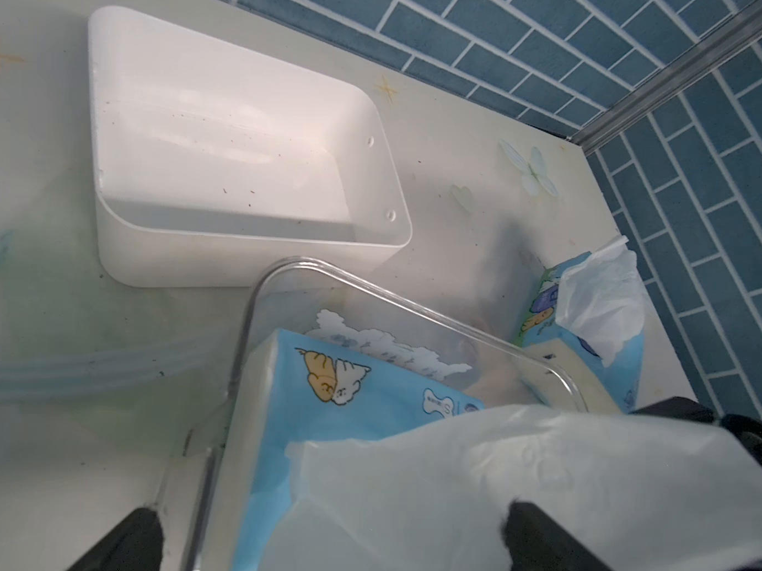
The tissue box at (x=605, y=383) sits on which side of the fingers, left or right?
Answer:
right
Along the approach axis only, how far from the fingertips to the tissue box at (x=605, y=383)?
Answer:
0.187 m
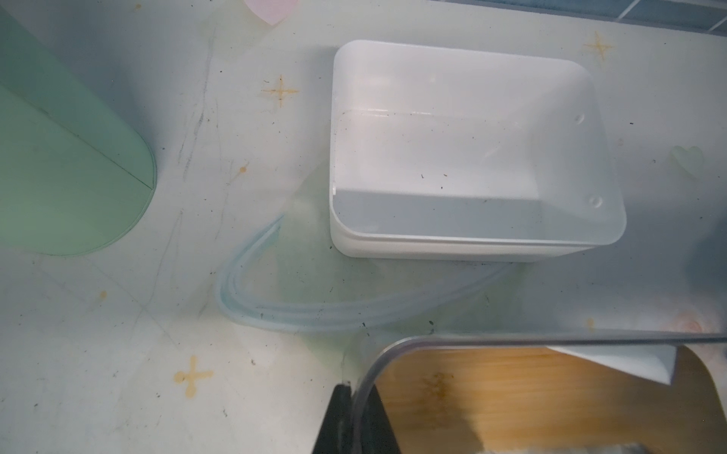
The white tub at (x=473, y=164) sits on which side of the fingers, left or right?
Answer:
right
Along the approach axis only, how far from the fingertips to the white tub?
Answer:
0.164 m
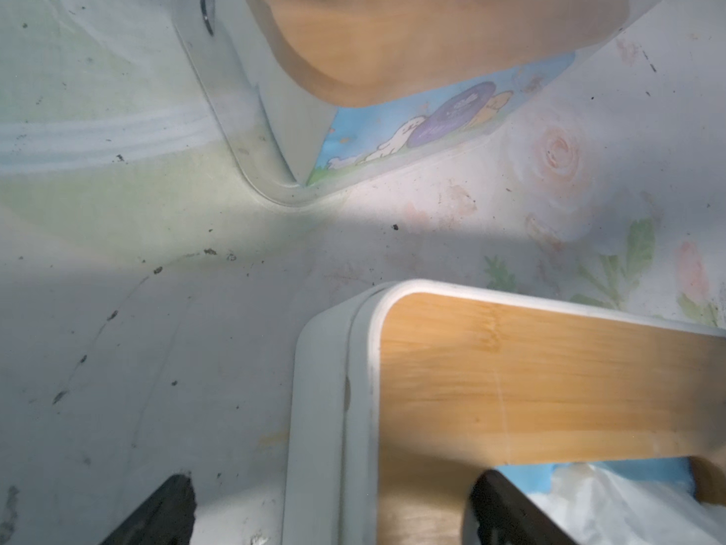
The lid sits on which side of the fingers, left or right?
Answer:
right
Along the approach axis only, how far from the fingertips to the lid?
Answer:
0.048 m
